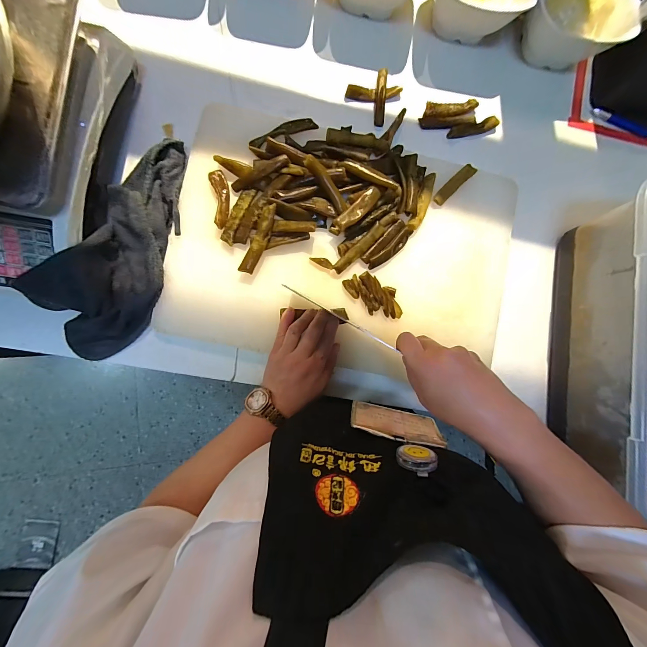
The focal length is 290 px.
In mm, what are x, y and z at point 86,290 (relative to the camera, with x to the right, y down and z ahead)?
(-287, -40, 356)

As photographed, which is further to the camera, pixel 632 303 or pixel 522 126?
pixel 522 126

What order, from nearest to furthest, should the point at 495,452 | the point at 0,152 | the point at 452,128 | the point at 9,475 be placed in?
the point at 495,452, the point at 0,152, the point at 452,128, the point at 9,475

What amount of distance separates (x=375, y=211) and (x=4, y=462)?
5.391ft

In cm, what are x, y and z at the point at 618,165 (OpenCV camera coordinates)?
(47.5, -25.4, 47.4)

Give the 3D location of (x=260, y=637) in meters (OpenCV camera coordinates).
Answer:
(-0.031, 0.155, 0.145)

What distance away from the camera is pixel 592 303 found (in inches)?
15.22

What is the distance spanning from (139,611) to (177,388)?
117.0 centimetres

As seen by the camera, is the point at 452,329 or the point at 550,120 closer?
the point at 452,329

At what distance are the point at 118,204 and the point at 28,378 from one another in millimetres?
1291

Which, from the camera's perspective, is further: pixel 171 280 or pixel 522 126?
pixel 522 126

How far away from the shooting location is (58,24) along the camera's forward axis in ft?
0.990

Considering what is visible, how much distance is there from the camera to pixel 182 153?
1.310ft

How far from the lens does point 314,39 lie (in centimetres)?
44.7

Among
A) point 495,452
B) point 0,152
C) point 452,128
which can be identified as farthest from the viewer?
point 452,128

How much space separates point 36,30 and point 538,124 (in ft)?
2.246

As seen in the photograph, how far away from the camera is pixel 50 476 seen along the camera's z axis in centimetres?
116.2

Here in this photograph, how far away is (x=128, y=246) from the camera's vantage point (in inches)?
15.41

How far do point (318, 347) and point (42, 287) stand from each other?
0.330m

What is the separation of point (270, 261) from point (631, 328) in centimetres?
42.8

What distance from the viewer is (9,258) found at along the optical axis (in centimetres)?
33.6

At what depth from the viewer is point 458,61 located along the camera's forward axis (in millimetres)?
481

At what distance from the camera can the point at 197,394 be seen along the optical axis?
48.94 inches
